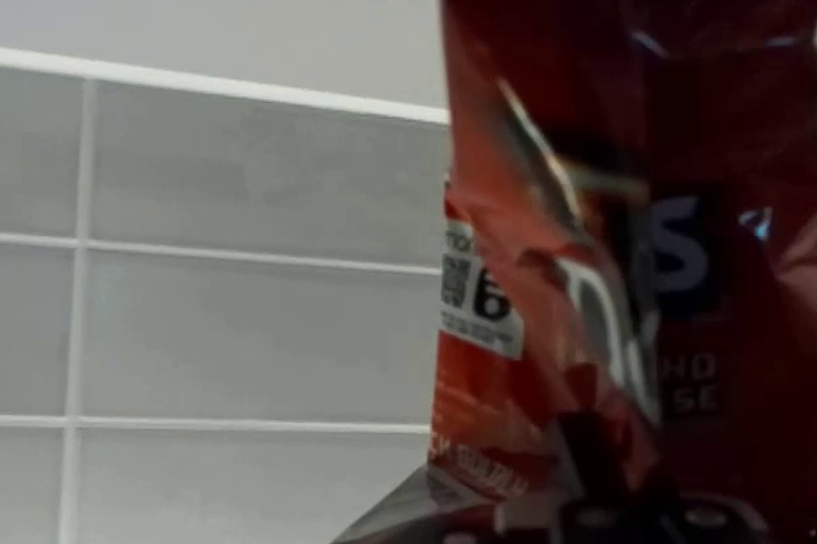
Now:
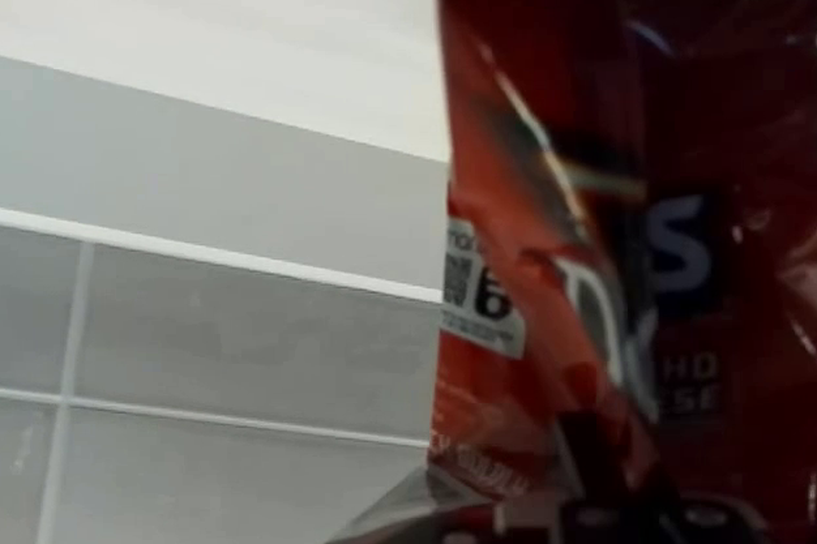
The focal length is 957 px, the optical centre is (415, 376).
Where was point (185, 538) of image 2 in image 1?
[214, 374]
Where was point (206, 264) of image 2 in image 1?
[213, 96]
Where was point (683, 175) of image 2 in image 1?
moved
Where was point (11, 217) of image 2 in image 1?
[8, 57]
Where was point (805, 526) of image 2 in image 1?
on the gripper
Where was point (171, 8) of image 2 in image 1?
out of view
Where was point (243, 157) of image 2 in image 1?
out of view
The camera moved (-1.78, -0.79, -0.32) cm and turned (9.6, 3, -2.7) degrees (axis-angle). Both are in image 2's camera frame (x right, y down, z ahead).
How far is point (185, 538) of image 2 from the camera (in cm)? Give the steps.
Match in image 1: (214, 374)
Lens distortion: small
Corrected for the turn = (214, 374) rotated by (-9.6, -3, 2.7) degrees = (154, 526)
Disparity in x = 154 - 185 = -31 px
Pixels from centre = 154 - 415 = -261 px
Depth = (focal length · move right - pixels from centre · move ahead) / disparity = (957 · (-1.78) - (-261) · (-0.32)) / (-31) = (-1703.46 - 83.52) / (-31) = -1786.98 / (-31) = 57.6 cm
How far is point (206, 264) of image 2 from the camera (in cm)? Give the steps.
Match in image 1: (213, 96)
Lens distortion: small
Corrected for the turn = (213, 96) rotated by (-9.6, -3, 2.7) degrees = (177, 251)
Disparity in x = 177 - 206 = -29 px
Pixels from centre = 177 - 415 = -238 px
Depth = (focal length · move right - pixels from centre · move ahead) / disparity = (957 · (-1.78) - (-238) · (-0.32)) / (-29) = (-1703.46 - 76.16) / (-29) = -1779.62 / (-29) = 61.4 cm
